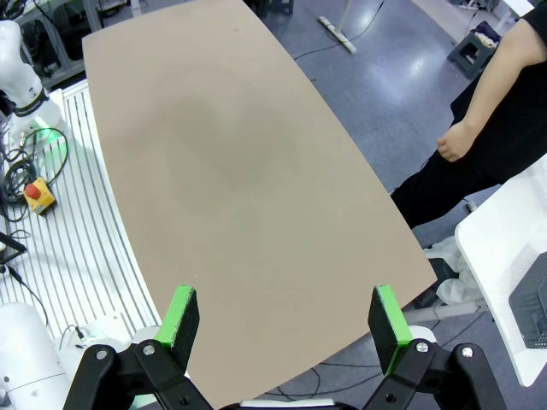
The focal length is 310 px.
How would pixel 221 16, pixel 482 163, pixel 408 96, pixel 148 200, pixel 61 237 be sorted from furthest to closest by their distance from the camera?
pixel 408 96 > pixel 221 16 > pixel 482 163 > pixel 61 237 > pixel 148 200

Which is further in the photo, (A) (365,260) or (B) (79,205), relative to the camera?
(B) (79,205)

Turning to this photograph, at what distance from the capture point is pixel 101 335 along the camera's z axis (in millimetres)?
635

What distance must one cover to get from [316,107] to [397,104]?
1586 millimetres

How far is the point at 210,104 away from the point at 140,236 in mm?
379

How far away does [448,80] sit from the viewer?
7.661 feet

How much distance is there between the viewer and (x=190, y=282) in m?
0.601

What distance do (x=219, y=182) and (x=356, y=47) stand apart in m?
2.208

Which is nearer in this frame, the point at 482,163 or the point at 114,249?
the point at 114,249

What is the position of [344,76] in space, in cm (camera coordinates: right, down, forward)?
(52.0, -100.2, 210.8)

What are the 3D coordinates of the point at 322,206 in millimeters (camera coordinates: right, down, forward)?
(110, -13, 702)

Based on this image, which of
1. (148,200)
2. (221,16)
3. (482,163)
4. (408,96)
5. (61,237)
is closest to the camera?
(148,200)

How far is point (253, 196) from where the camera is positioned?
2.251 feet

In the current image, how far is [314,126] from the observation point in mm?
780

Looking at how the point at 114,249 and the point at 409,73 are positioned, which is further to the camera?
the point at 409,73

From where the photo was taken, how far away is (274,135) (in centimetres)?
75.3

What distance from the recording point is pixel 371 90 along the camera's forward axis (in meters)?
2.090

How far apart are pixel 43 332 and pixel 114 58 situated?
2.656ft

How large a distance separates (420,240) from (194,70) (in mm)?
1524

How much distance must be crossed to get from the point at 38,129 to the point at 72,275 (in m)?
0.487

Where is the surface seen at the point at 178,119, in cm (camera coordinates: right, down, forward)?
(-24.3, -23.4, 73.4)

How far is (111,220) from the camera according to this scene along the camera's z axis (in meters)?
0.757

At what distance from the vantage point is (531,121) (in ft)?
1.997
